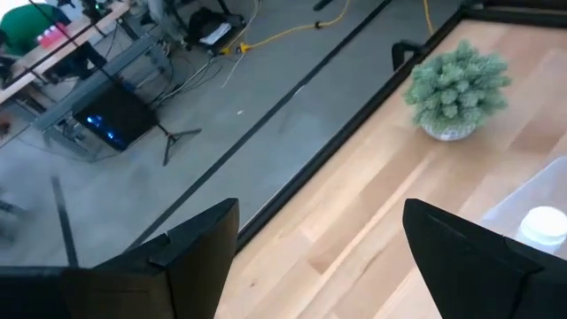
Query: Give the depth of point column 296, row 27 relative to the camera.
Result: 2.846 metres
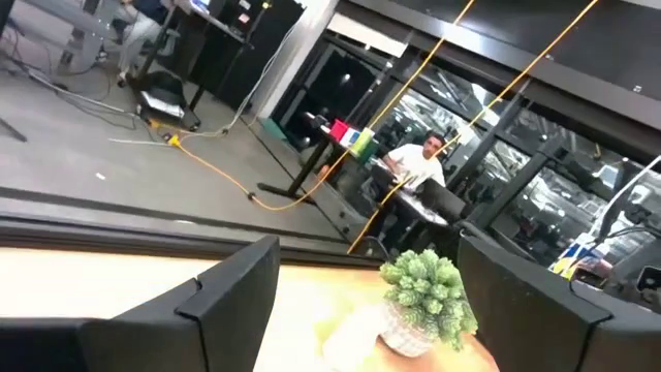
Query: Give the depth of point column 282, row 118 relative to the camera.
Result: 4.745 metres
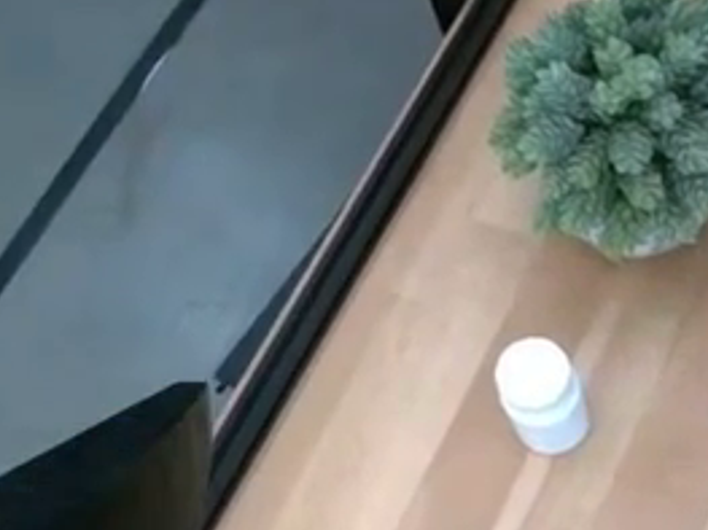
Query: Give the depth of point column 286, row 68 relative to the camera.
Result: 1.951 metres
